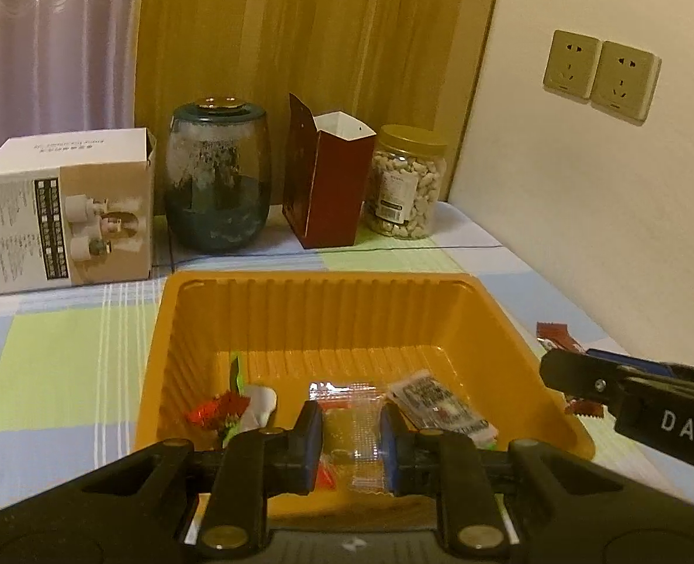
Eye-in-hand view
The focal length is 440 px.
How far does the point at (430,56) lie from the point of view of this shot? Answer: Along the camera's viewing axis, the point at (430,56) is 23in out.
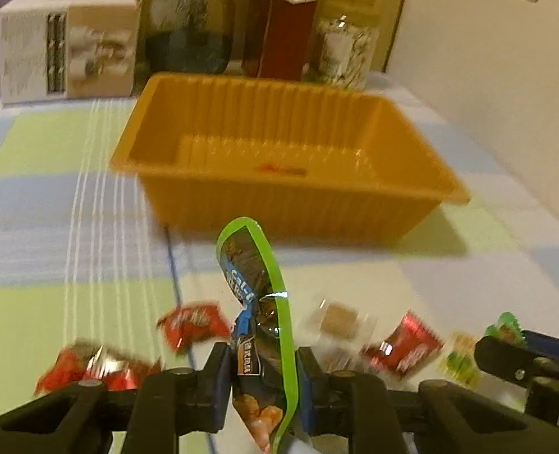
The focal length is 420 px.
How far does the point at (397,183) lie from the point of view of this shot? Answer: Along the camera's viewing axis, the point at (397,183) is 16in out.
